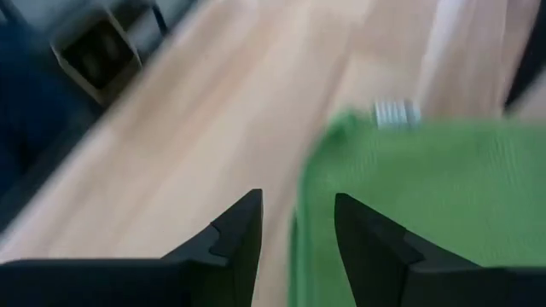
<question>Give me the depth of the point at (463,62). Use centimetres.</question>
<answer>I'd say 17.4 centimetres.</answer>
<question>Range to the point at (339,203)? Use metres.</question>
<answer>Roughly 0.097 metres.</answer>
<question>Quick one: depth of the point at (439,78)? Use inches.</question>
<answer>Depth: 6.7 inches.</answer>
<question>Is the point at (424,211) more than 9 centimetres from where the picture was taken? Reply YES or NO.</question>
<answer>YES.</answer>
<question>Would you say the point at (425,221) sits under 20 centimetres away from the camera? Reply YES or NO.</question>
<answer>YES.</answer>
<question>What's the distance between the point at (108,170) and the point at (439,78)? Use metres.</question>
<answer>approx 0.213 metres</answer>
